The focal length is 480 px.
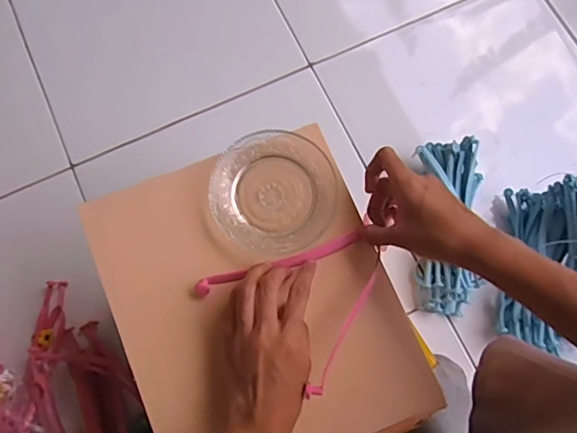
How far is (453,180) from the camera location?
2.157ft

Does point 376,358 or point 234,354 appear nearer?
point 234,354

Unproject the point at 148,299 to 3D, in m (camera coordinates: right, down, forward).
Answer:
(-0.126, 0.074, 0.433)

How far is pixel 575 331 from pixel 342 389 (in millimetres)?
192

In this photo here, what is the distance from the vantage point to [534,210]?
0.656 metres

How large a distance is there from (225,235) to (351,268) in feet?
0.384

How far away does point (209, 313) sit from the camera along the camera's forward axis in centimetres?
42.9

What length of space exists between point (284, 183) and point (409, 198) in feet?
0.395

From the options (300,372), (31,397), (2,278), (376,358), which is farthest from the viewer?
(2,278)

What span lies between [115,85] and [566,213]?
89.5cm

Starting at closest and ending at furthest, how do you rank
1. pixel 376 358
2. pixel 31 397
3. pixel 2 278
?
1. pixel 376 358
2. pixel 31 397
3. pixel 2 278

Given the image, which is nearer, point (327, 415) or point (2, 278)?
point (327, 415)

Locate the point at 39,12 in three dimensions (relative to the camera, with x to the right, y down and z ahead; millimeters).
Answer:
(-487, -399, 912)

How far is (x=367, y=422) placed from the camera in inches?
16.48

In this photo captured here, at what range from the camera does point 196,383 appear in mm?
418

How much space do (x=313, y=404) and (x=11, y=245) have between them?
1.643 feet

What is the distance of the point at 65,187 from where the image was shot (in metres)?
0.693

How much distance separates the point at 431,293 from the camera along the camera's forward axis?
65.2 centimetres

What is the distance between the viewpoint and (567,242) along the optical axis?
2.023ft

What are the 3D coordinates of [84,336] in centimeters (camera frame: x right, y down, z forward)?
(-27.4, 16.0, 64.8)

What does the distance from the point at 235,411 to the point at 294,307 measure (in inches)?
3.54

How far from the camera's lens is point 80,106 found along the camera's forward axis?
1016 mm

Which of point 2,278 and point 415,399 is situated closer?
point 415,399
